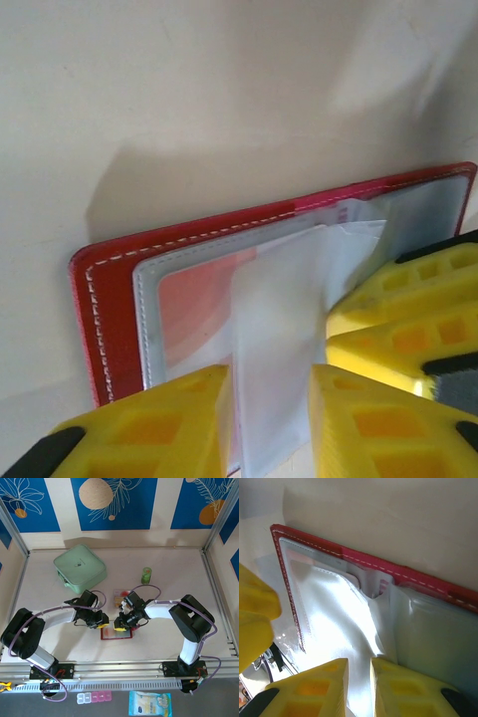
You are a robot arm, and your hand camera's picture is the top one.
Operator: Quick one: is the red-faced credit card located at (188, 304) leftward of the tool tip?
Robot: yes
Operator: Vertically, in the gripper's view, how far is the red-faced credit card located at (188, 304) from the jaws' center line in millimeters? No need to be exact.
Robot: 15 millimetres up
